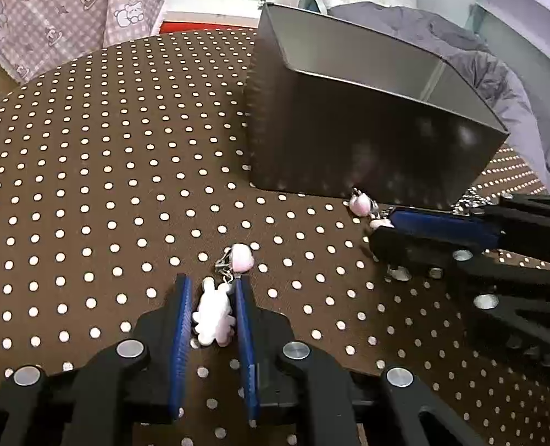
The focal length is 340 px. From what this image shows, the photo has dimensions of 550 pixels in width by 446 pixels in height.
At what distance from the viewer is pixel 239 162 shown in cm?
17.9

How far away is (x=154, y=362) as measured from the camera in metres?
0.07

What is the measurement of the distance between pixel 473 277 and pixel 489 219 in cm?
5.9

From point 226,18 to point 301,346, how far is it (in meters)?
1.37

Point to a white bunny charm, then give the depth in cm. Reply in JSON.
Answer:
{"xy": [211, 318], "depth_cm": 11.9}

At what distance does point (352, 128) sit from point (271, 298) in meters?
0.08

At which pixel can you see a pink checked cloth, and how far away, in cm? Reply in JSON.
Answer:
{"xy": [62, 0], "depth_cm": 57.9}

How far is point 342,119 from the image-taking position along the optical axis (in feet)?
0.46

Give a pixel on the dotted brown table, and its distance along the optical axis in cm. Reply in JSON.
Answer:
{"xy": [46, 220], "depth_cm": 12.4}

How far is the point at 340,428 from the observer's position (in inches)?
2.22

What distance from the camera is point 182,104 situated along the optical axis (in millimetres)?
199

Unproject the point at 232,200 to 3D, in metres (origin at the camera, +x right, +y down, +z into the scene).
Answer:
(-0.020, -0.011, 0.161)

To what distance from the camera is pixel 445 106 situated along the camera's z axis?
0.702ft

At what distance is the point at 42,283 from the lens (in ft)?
0.35

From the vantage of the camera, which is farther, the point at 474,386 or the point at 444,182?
the point at 444,182

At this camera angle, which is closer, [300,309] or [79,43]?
[300,309]

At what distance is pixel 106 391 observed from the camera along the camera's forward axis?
0.196ft

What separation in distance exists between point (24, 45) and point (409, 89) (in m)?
0.93

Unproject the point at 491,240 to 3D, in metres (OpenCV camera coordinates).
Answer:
(0.103, 0.009, 0.136)

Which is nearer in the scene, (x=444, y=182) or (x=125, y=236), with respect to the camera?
(x=125, y=236)
